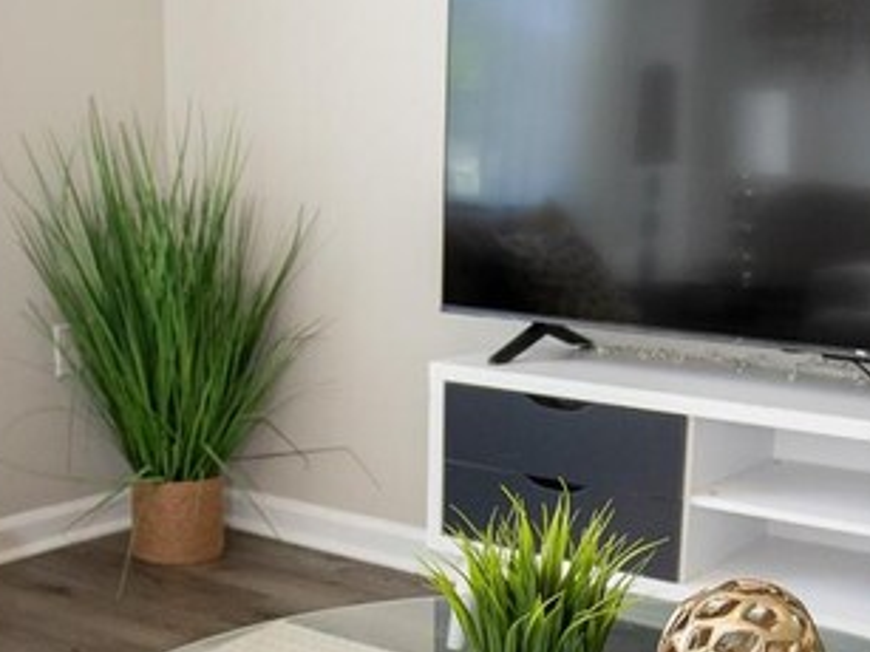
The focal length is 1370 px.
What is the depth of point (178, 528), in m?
3.160
